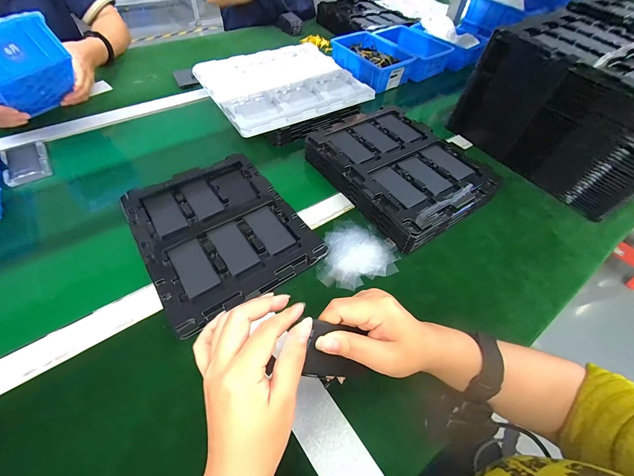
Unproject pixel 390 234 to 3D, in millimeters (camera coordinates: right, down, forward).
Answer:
(112, -6, 424)

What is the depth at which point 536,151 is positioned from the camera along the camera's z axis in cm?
52.8

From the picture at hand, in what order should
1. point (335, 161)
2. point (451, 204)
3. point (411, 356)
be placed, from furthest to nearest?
point (335, 161) > point (451, 204) > point (411, 356)

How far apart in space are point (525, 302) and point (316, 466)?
0.338 metres

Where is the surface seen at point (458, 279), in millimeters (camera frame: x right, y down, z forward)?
(202, 60, 398)

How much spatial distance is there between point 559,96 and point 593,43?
4.15 inches

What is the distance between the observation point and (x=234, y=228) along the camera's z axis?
423mm

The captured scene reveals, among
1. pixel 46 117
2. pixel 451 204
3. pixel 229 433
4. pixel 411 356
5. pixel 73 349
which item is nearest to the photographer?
pixel 229 433

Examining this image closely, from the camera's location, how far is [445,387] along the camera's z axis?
0.895 feet

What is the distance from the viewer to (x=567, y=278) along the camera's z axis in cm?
40.9

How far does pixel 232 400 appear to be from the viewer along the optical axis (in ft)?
0.582

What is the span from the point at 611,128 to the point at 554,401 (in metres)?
0.392

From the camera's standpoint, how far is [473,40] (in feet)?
2.501

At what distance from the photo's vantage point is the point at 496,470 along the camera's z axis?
0.244 metres

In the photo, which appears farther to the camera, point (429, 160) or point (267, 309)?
point (429, 160)

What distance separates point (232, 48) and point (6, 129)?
525mm

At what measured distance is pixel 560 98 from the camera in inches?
17.72

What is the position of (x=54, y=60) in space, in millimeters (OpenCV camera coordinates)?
(-430, -290, 456)

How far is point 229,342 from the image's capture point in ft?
0.673

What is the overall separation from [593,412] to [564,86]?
464 mm

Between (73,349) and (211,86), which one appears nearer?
(73,349)

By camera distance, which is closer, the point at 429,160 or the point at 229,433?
the point at 229,433

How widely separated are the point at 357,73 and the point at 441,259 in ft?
1.772
